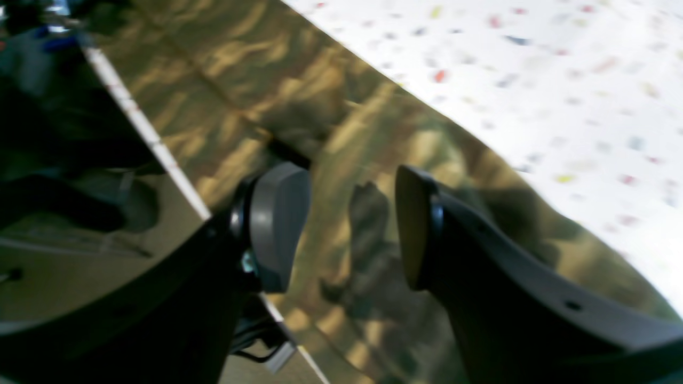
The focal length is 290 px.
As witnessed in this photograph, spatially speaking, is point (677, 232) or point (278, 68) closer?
point (677, 232)

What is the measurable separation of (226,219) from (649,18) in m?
0.329

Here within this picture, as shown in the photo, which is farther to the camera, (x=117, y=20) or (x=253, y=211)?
(x=117, y=20)

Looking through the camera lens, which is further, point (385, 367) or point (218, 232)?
point (385, 367)

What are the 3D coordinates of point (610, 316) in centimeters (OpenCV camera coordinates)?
(4.5, 2.1, 4.8)

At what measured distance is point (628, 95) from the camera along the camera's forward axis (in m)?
0.210

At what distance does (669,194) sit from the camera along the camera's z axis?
0.193 metres

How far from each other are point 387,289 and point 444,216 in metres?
0.148

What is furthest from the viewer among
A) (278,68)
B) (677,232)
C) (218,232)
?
(278,68)

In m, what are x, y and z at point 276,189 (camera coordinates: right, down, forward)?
(-0.019, -0.001, 0.086)

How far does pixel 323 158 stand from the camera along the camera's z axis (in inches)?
9.49

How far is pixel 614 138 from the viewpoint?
20.7cm

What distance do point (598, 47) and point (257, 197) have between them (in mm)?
283

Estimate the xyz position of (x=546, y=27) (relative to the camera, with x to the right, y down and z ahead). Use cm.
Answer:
(16.3, -13.2, 23.2)

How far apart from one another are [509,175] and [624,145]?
0.082 m

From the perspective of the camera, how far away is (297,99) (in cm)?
26.8

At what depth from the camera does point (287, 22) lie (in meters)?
0.287

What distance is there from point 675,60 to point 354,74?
239 millimetres

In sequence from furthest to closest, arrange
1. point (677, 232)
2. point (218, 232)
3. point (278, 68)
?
1. point (278, 68)
2. point (677, 232)
3. point (218, 232)

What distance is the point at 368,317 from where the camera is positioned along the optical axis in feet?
0.702

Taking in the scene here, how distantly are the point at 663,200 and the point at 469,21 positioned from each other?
0.194 meters

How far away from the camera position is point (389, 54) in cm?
25.8

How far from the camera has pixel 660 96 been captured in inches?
8.09
